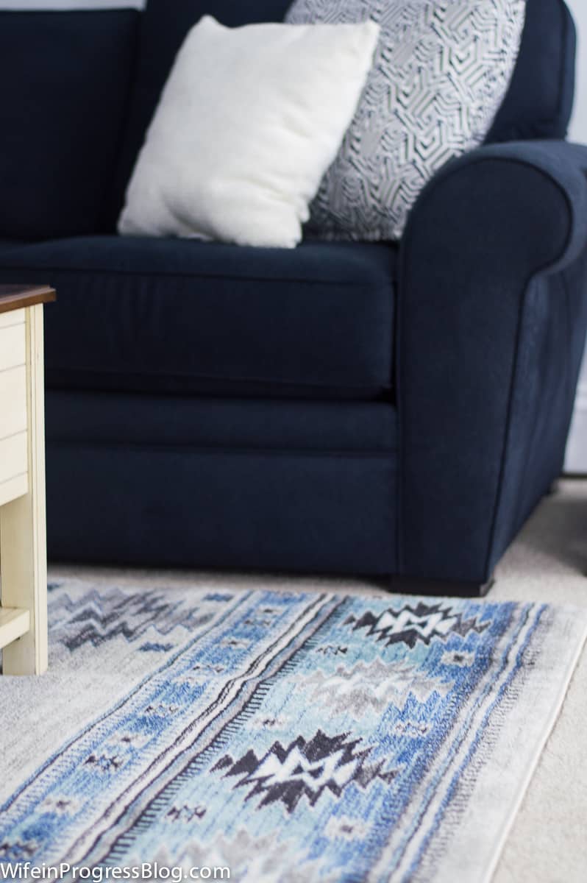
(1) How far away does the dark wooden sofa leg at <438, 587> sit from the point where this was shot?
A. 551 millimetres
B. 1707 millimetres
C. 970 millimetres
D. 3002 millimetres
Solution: D
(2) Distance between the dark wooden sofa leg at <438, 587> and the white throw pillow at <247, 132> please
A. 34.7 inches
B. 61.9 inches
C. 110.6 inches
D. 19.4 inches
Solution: A
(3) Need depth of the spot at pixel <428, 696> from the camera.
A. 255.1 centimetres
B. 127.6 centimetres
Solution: A
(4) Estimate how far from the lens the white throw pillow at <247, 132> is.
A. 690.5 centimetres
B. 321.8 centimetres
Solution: B
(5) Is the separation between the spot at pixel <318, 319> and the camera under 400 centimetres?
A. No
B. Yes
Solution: B
